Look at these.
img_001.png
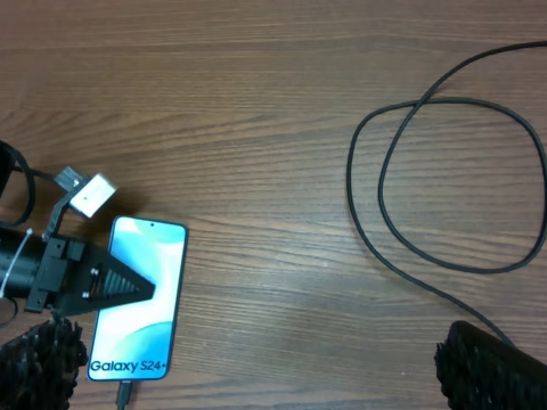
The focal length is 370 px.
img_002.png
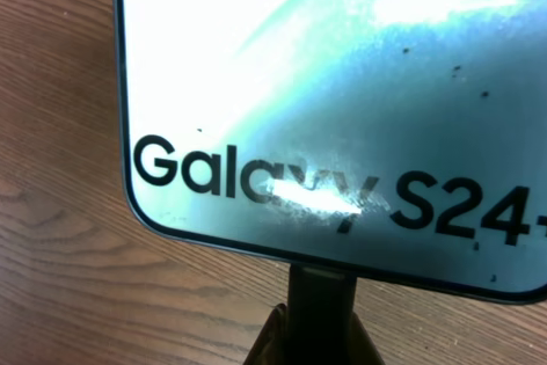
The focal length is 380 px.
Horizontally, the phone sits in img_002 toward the right.
